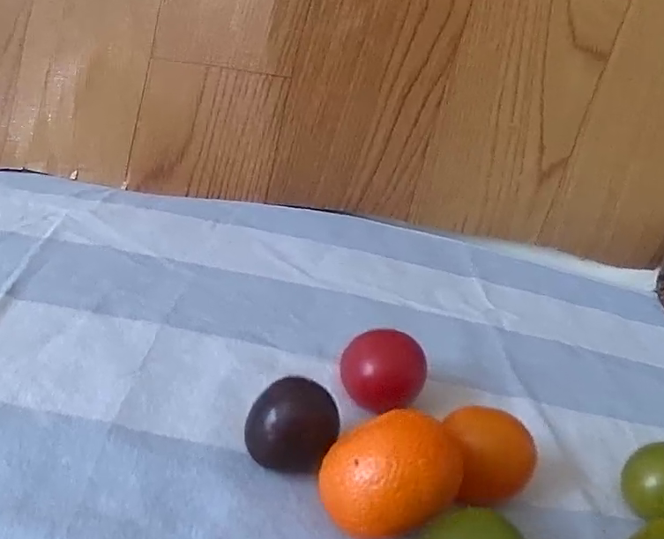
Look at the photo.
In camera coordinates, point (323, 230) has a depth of 0.380 metres.
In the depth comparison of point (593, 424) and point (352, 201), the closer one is point (593, 424).
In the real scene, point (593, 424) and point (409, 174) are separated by 0.213 metres, point to point.
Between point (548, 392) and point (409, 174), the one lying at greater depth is point (409, 174).
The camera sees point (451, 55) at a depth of 0.374 metres.
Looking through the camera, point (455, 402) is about 0.237 metres away.
